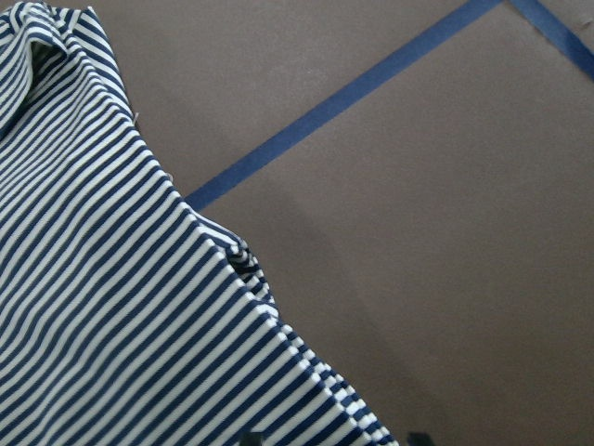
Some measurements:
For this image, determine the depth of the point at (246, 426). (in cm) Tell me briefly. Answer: The depth of the point at (246, 426) is 16.0 cm.
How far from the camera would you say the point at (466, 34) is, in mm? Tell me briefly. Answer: Looking through the camera, the point at (466, 34) is about 198 mm away.
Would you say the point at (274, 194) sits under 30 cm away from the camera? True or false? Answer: true
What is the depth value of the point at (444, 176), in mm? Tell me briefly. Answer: The camera is separated from the point at (444, 176) by 184 mm.
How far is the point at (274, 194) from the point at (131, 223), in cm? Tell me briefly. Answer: Straight-line distance, the point at (274, 194) to the point at (131, 223): 6.2 cm.
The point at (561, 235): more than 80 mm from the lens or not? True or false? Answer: true
